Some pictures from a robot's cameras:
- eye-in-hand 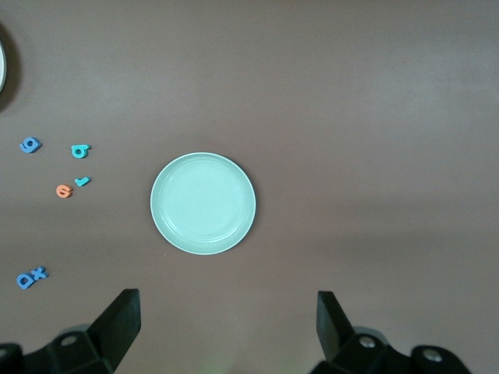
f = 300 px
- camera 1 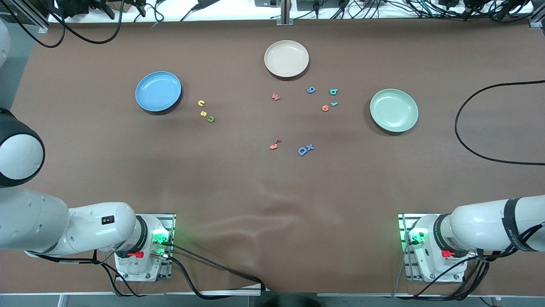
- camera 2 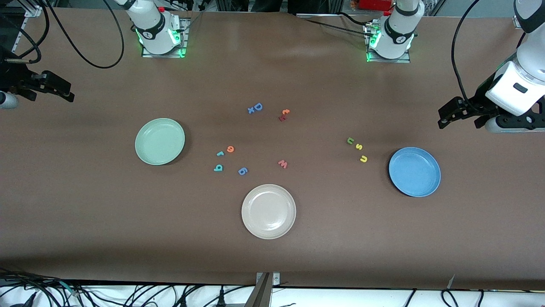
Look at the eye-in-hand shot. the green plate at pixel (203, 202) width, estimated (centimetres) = 20.1
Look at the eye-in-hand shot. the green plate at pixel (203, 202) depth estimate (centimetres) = 59.0
